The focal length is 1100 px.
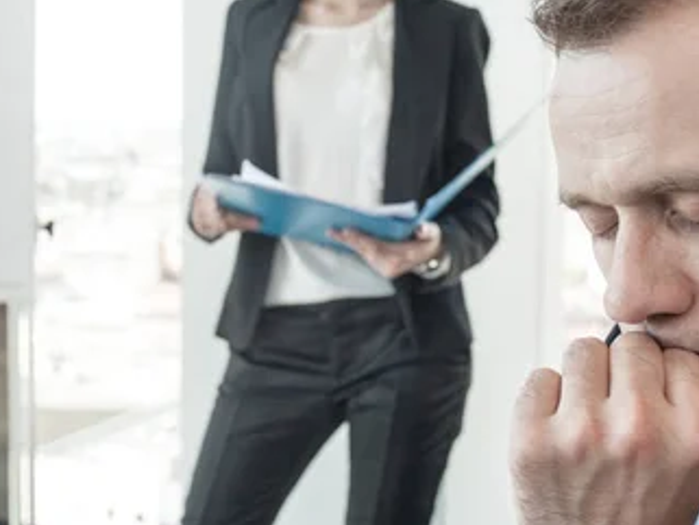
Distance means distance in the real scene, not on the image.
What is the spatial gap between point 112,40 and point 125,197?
0.41 meters

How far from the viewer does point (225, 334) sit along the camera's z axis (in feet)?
7.62

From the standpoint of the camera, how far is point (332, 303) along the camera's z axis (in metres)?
2.24

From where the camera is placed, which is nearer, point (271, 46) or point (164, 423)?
point (271, 46)

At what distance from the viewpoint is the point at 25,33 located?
2.17 metres

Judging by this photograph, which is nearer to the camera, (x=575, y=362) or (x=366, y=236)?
(x=575, y=362)

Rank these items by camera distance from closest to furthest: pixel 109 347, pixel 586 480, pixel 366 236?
pixel 586 480 < pixel 366 236 < pixel 109 347

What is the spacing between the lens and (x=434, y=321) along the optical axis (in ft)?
7.48

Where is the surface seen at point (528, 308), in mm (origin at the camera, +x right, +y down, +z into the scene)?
(382, 97, 2403)

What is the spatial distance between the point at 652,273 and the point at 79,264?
2.37 metres

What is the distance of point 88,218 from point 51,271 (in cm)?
19

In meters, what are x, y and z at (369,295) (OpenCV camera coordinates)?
(0.04, 0.07, 2.24)

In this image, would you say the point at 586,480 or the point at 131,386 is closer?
the point at 586,480

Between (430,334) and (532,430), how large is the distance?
145cm

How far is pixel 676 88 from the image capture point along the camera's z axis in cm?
84

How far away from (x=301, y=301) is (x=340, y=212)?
222 mm

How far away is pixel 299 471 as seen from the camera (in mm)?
2322

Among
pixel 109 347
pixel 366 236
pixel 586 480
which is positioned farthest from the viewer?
pixel 109 347

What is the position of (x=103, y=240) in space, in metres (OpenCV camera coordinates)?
(-0.68, -0.06, 2.98)

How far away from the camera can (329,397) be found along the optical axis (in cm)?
228

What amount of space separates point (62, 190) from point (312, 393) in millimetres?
1066

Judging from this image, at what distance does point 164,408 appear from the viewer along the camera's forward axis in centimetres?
314

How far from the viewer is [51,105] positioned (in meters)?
2.85
